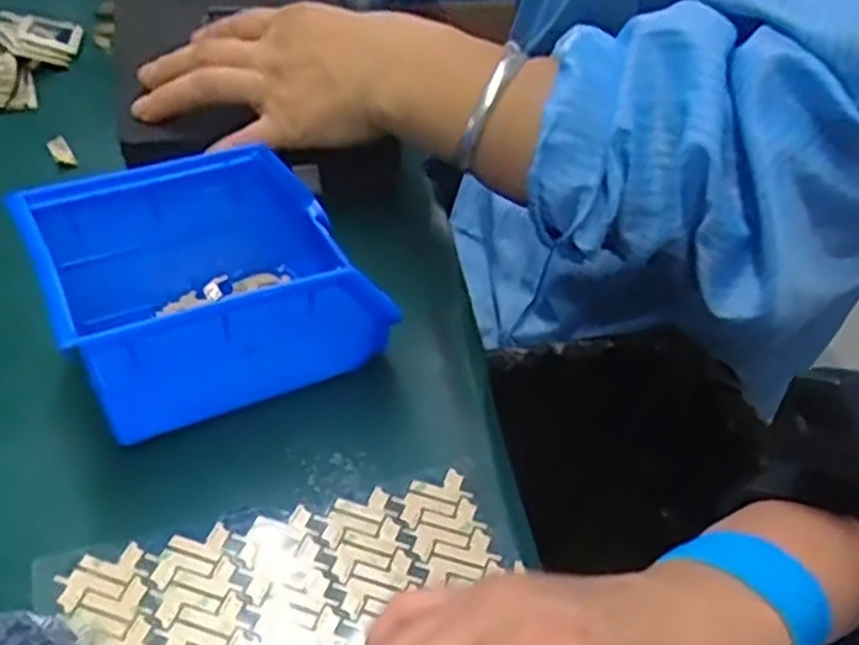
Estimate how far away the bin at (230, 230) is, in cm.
37.4
